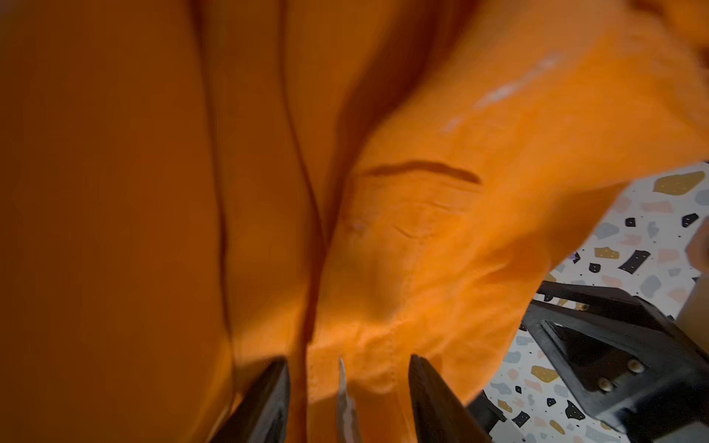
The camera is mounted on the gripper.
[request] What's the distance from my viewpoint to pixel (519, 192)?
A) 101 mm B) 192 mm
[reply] A
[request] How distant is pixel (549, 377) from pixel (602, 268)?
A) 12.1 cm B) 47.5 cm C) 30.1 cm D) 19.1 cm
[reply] C
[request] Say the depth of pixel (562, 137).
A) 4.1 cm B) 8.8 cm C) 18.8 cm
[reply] B
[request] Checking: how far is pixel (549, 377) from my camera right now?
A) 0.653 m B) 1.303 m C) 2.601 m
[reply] A
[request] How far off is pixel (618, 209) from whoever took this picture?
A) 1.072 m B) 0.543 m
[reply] B
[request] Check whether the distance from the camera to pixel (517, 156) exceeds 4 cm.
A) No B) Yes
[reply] B
